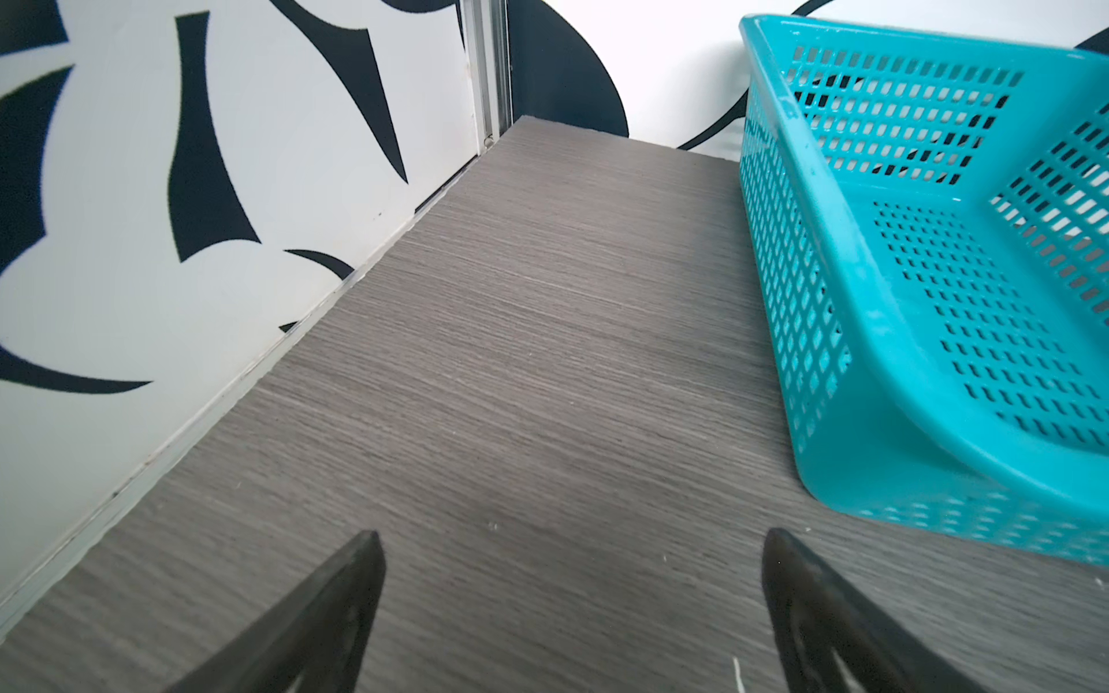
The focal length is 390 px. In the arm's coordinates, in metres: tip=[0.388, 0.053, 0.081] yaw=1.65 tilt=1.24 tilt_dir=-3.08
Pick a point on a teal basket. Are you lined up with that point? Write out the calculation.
Teal basket: pixel (870, 300)
Going straight down, the gripper lands at: (553, 612)
Gap right in the picture ~ 0.084 m
Gap up in the picture ~ 0.051 m
Picture right, in the arm's axes = (cos(yaw), sin(yaw)) = (cos(1.65), sin(1.65)) = (-0.079, 0.997)
Picture up, in the arm's axes = (-sin(yaw), cos(yaw)) = (-0.997, -0.079)
Move = gap right * picture right + gap up * picture up = 0.084 * (-0.079, 0.997) + 0.051 * (-0.997, -0.079) = (-0.057, 0.080) m
New position = tip + move = (0.388, 0.053) + (-0.057, 0.080) = (0.331, 0.133) m
Length of the move = sqrt((-0.057)**2 + 0.080**2) = 0.098 m
Lined up (within 0.02 m)? 0.098 >= 0.02, so no
